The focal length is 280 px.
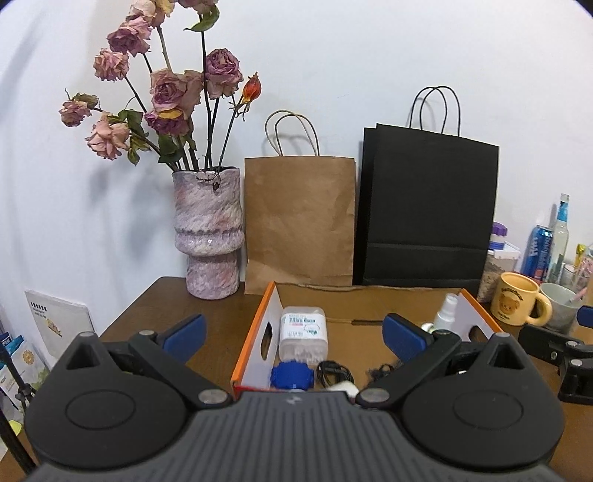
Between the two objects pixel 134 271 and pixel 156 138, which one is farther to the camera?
pixel 134 271

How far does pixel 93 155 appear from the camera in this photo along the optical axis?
0.536 m

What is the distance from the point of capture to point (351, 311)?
44.0 centimetres

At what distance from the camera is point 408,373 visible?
68 mm

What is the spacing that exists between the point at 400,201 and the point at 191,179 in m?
0.344

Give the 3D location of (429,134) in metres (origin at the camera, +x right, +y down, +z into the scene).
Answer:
(0.224, -0.190, 0.396)

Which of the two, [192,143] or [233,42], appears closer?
[192,143]

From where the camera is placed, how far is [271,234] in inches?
20.14

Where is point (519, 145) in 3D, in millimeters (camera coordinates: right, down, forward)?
(543, -248, 471)

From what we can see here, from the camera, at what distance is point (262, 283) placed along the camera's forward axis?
529mm

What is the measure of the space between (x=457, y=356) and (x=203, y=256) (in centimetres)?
43.7

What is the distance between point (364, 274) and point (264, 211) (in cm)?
21.3

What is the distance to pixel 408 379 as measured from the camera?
65 millimetres

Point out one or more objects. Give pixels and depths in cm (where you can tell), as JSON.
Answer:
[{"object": "clear cotton-swab tub", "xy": [302, 336]}, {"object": "blue cap", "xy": [291, 375], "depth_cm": 30.2}, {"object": "brown paper bag", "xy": [300, 223], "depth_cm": 49.6}]

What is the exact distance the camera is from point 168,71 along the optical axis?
0.288 meters

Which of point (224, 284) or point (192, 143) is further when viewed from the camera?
point (224, 284)

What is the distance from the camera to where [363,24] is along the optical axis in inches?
16.62

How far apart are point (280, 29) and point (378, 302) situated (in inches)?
22.10
